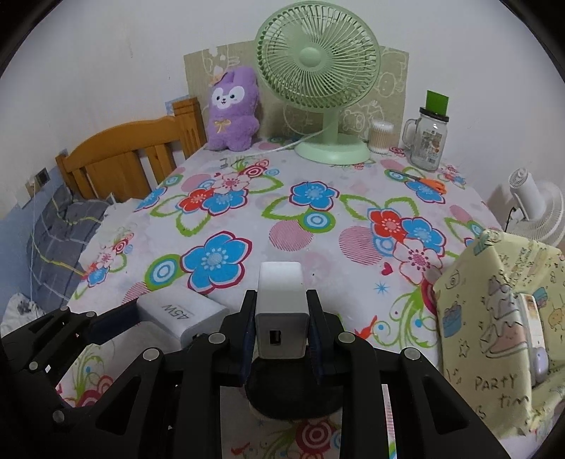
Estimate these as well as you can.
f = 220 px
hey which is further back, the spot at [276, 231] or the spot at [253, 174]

The spot at [253, 174].

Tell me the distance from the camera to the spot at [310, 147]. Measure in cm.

~42.6 cm.

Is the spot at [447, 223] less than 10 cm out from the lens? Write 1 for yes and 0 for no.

0

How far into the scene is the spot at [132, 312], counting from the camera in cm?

~12.3 cm.

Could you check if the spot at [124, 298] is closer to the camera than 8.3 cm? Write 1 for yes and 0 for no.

0

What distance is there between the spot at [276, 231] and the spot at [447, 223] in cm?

~26.9 cm.

